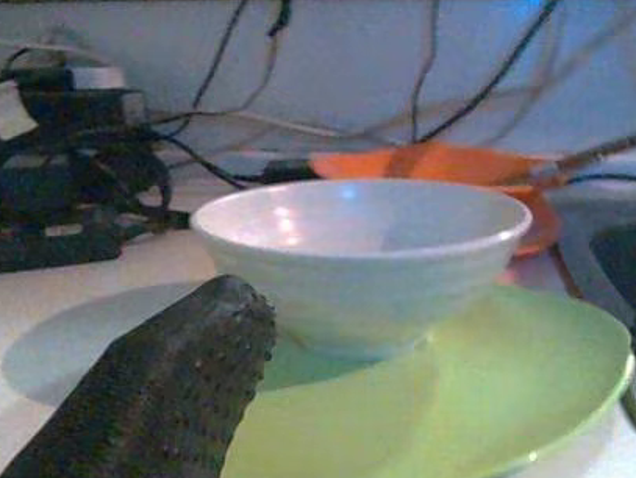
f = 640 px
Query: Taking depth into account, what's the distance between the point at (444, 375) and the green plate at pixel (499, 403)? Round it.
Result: Approximately 3 centimeters.
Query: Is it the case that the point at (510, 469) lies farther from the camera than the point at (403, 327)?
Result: No.
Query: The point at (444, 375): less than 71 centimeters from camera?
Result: Yes.
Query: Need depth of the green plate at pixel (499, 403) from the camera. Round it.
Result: It's roughly 27 centimeters from the lens.
